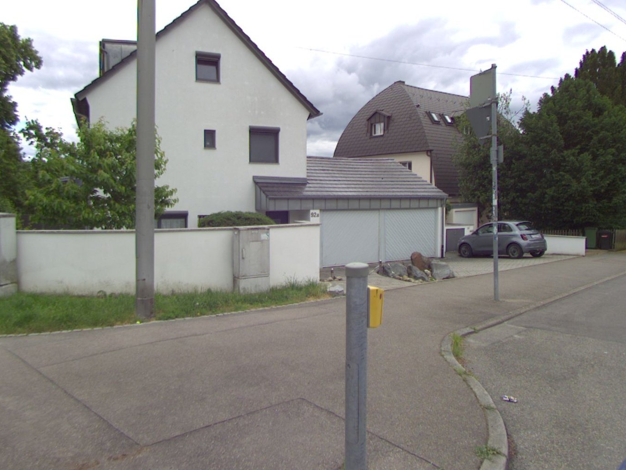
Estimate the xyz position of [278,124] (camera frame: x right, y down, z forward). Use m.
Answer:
(-1.32, -3.98, 17.16)

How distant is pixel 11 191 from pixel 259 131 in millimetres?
29650

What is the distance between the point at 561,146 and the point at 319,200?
14.2m

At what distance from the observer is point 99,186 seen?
9.71m

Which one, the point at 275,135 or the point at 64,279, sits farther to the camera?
the point at 275,135

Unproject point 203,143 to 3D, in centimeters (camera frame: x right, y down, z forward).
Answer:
(-390, -312, 1602)

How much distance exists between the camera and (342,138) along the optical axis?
1402 inches

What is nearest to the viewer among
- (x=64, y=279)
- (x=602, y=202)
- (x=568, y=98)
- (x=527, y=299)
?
(x=64, y=279)

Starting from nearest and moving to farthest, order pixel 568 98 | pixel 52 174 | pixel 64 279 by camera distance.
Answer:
pixel 64 279
pixel 52 174
pixel 568 98

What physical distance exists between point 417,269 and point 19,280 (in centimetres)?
800

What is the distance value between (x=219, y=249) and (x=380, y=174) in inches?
540

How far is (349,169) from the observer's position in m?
20.5

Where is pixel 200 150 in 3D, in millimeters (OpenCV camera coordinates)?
(-3983, -2866, 15990)

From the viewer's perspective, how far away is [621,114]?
22.9 m

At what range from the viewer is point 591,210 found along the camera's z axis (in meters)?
22.8

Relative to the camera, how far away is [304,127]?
57.8 ft

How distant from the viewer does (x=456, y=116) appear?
27670 mm

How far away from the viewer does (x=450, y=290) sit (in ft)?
30.6

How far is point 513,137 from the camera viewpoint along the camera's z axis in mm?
26551

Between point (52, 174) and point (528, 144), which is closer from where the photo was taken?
point (52, 174)

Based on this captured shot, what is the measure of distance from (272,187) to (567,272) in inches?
371

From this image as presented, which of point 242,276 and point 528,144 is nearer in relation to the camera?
point 242,276

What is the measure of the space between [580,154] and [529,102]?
547cm
